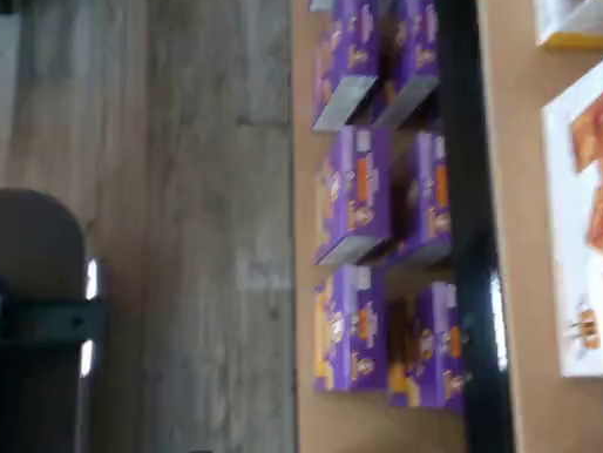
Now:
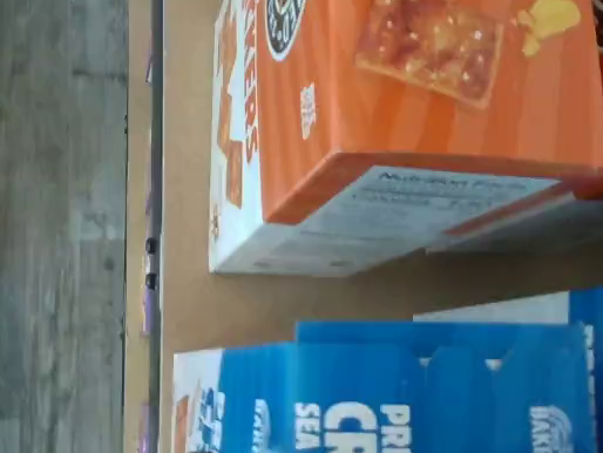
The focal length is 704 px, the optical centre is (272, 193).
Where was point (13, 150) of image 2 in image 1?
[182, 200]
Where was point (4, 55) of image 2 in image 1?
[172, 107]
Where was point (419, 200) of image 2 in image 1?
out of view
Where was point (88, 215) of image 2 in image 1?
[254, 264]
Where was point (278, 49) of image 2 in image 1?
out of view
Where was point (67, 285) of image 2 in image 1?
[236, 335]
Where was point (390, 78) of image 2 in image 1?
out of view
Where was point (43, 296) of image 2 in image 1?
[214, 346]
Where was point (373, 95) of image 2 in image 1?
out of view
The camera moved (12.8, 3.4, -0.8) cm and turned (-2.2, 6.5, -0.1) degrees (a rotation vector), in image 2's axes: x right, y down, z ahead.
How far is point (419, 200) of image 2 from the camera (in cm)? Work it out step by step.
Same point in image 1: out of view, so can't triangulate
Depth ≈ 19.5 cm
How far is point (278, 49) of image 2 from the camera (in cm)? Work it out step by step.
Same point in image 1: out of view, so can't triangulate
Depth ≈ 21.4 cm
